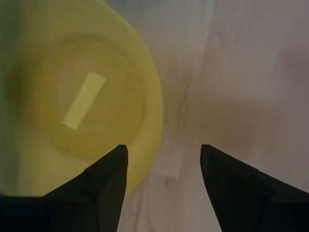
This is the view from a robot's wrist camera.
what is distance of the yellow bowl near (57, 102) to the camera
14.0 cm
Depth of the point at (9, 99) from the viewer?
14.1 cm
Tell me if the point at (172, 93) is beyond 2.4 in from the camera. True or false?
true
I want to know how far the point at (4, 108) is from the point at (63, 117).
4.3 cm
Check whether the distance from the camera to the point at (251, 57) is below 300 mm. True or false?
true
